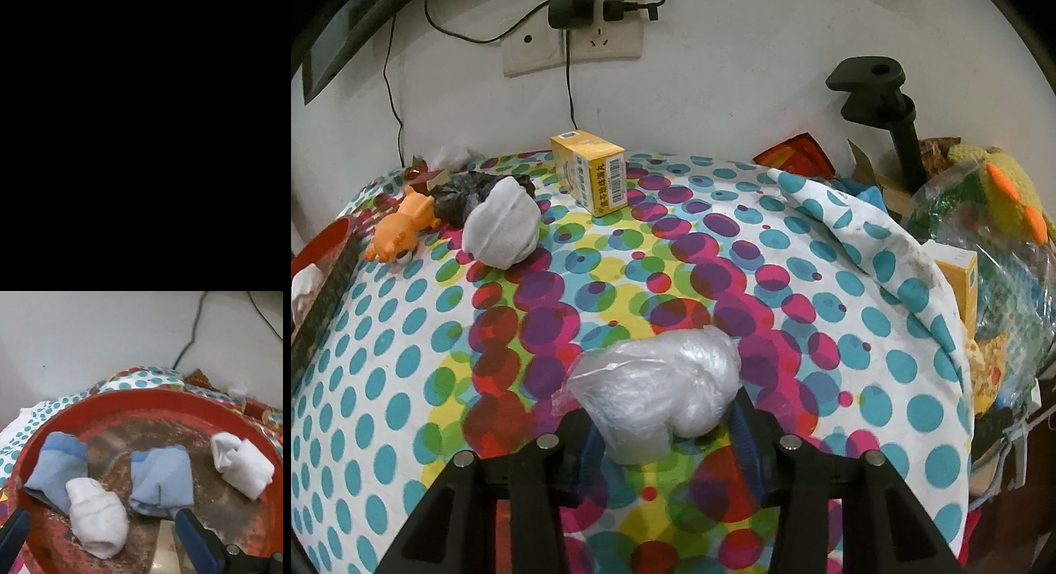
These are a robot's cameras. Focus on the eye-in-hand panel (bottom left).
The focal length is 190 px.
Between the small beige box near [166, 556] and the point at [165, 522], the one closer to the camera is the small beige box near [166, 556].
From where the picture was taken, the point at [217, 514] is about 176 millimeters away.
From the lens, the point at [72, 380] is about 590 millimeters away.
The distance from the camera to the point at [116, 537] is 120 millimeters.
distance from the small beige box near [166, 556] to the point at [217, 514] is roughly 99 millimeters
